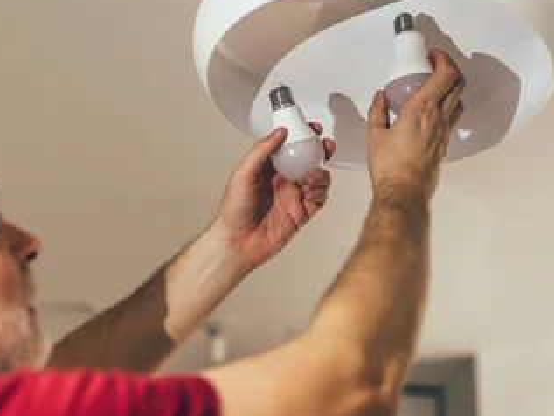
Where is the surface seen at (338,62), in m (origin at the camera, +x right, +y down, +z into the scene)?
(0.05, -0.11, 0.82)

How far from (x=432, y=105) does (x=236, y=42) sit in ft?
0.49

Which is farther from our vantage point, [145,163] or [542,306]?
[542,306]

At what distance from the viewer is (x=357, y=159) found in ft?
2.94

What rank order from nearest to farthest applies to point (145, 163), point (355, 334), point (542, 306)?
point (355, 334) → point (145, 163) → point (542, 306)

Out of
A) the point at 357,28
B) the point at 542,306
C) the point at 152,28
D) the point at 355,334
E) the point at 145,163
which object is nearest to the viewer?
the point at 355,334

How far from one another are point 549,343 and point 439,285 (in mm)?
189

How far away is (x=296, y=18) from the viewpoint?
769mm

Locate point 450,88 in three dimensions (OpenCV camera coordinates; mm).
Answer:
(122, -84, 754)

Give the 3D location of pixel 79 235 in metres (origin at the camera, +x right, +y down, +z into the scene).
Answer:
(-0.28, 0.04, 1.50)

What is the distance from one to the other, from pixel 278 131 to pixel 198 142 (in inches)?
18.9

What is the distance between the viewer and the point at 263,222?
3.05 feet

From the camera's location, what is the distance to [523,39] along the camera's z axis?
2.48ft

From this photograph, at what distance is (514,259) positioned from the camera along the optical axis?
1463 mm

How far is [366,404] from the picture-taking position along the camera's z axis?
62 cm

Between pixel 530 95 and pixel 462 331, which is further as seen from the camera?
pixel 462 331

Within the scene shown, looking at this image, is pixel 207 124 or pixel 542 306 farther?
pixel 542 306

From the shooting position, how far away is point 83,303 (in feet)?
5.54

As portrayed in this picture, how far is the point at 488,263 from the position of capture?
1479mm

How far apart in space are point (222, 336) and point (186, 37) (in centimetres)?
74

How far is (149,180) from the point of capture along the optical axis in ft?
4.43

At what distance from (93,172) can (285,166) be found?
0.60m

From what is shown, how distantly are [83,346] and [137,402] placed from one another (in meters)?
0.38
